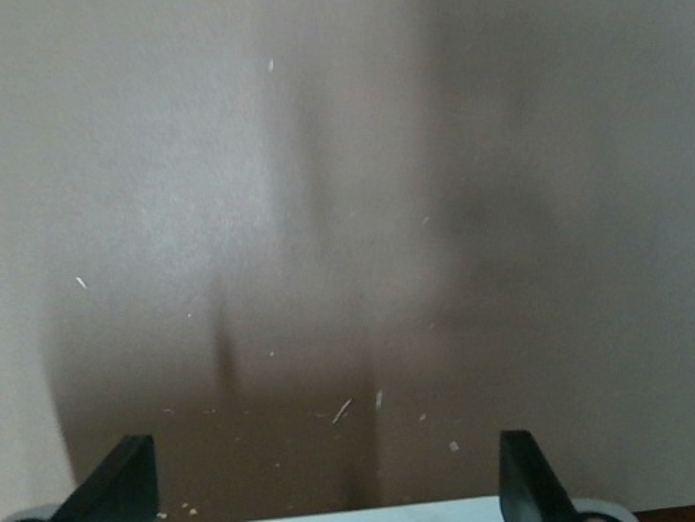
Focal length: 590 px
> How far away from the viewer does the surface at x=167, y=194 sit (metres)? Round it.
0.28 metres
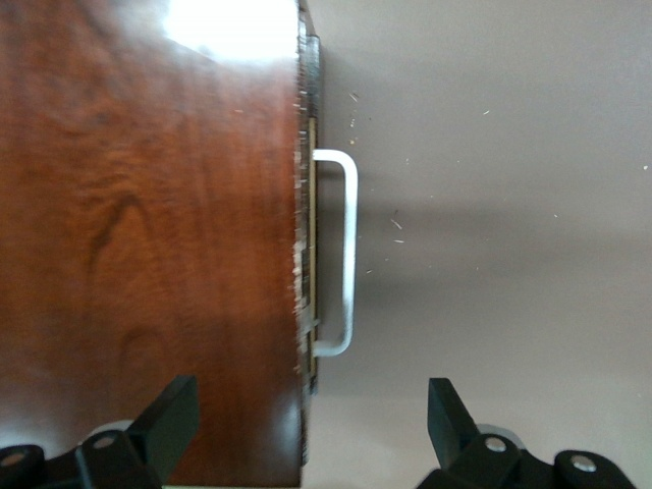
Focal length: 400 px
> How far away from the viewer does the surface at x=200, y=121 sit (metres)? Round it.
0.22 metres
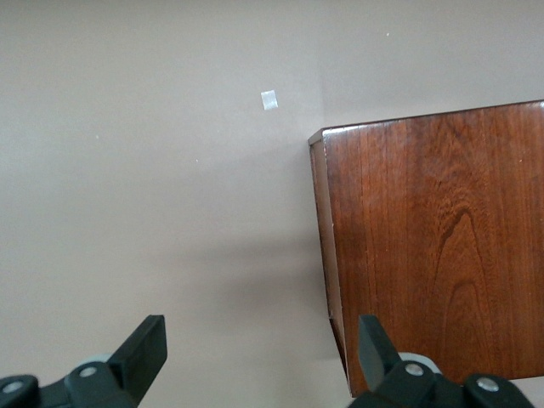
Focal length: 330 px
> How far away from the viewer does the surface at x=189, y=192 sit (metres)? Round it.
0.60 metres
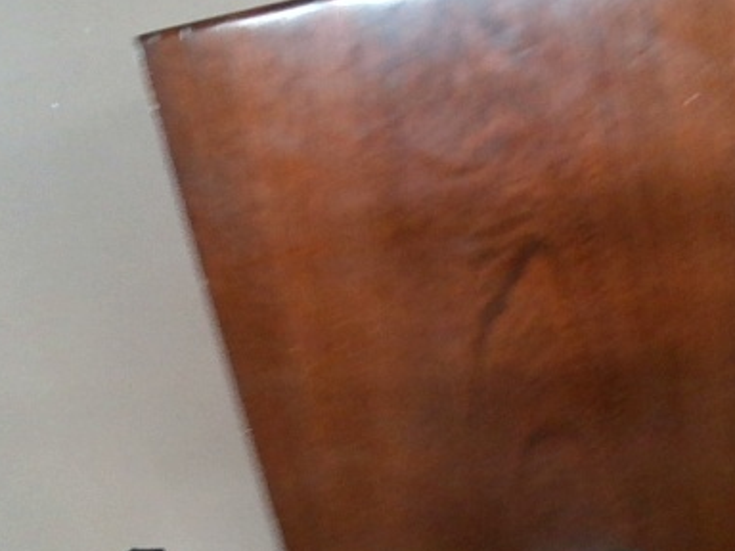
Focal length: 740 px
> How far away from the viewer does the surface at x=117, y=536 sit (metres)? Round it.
0.71 metres
